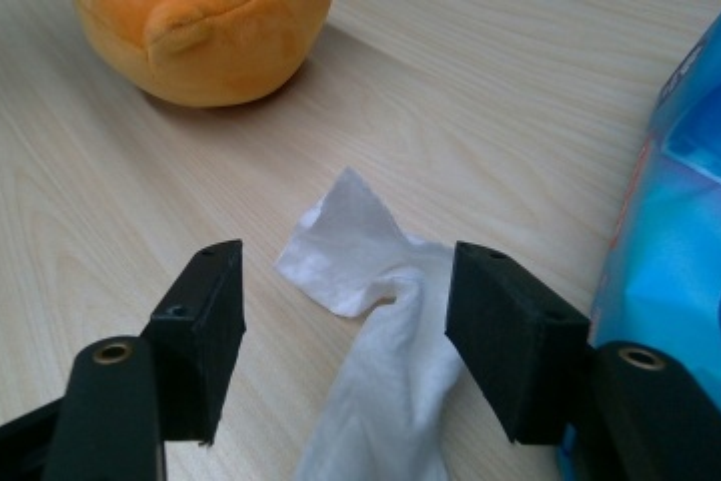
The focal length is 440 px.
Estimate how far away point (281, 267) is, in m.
0.185
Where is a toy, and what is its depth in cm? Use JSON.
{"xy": [209, 53], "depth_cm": 19.7}
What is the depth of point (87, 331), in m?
0.187
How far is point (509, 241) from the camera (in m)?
0.180
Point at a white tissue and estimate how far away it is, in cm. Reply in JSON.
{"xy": [355, 263], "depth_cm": 16.7}
